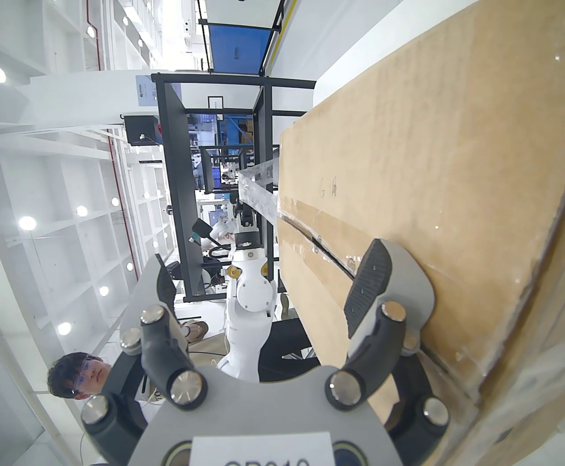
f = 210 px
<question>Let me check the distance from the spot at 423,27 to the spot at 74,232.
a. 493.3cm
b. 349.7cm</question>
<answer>a.</answer>
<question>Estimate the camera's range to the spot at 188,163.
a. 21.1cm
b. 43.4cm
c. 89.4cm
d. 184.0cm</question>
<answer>c.</answer>
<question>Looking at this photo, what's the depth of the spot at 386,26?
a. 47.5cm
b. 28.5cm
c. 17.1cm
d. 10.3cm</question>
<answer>b.</answer>
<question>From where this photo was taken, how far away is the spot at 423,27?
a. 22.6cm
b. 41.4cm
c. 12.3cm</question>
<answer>a.</answer>
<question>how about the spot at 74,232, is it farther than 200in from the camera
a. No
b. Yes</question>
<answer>a.</answer>
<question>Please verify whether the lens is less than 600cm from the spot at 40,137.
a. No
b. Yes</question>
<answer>b.</answer>
